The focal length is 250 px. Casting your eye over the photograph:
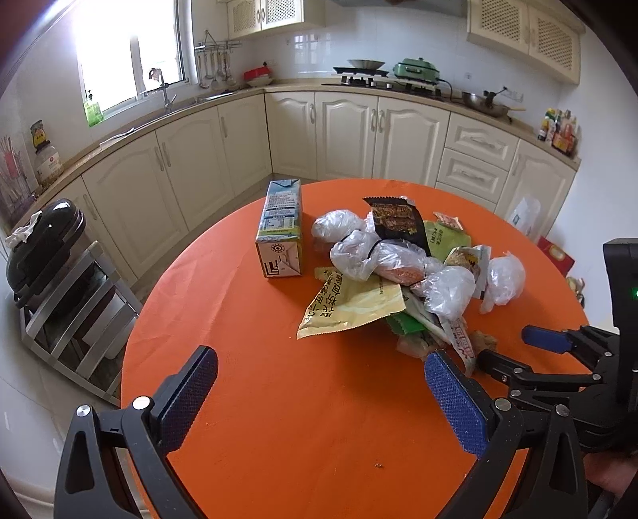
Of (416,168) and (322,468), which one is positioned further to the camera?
(416,168)

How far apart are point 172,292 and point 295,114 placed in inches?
70.17

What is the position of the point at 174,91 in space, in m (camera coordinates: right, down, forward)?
(-1.079, -1.443, 1.286)

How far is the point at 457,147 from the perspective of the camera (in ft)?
4.008

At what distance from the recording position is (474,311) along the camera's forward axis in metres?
0.329

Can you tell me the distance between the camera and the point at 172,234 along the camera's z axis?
1.322 meters

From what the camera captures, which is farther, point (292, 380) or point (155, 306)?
point (155, 306)

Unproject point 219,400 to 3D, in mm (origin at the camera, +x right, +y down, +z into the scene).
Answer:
(-113, 138, 258)

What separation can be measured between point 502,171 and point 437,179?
18.08 inches

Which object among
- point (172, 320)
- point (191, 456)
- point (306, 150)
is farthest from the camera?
point (306, 150)

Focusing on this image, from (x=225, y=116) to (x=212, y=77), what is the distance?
0.796m

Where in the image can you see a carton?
[279,228]

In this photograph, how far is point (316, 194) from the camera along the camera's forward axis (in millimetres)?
527

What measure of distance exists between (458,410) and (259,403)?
23.1 centimetres

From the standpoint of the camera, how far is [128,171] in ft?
2.933

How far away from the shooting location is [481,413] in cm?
6.7

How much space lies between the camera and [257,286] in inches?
14.44

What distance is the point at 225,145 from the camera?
140.7 centimetres
